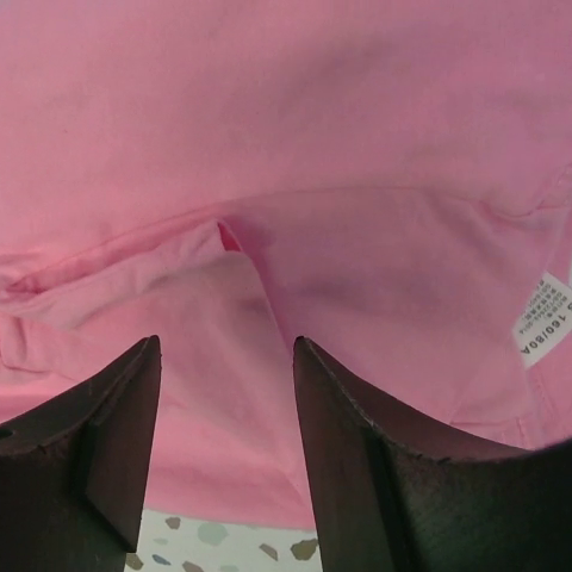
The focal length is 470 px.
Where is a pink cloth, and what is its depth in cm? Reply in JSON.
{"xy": [79, 178], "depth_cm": 17.5}
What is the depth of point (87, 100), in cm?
16.1
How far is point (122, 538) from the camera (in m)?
0.10
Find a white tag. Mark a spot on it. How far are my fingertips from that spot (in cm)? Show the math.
Where the fingertips would meet: pixel (225, 350), depth ≈ 14.9 cm
White tag: pixel (558, 309), depth ≈ 15.5 cm
Ahead = object depth − fingertip depth = 15.5 − 14.9 = 0.6 cm
Right of the fingertips ≈ 11.1 cm
Down from the fingertips ≈ -1.3 cm
Distance = √(ahead² + right² + down²) = √(0.6² + 11.1² + (-1.3)²) = 11.2 cm
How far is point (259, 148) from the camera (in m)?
0.16
